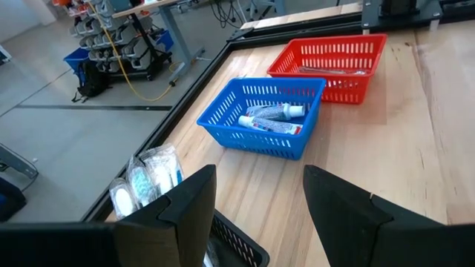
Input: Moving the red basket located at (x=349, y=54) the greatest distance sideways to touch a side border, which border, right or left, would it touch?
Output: left
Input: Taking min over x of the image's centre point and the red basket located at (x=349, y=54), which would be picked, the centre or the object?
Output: the centre
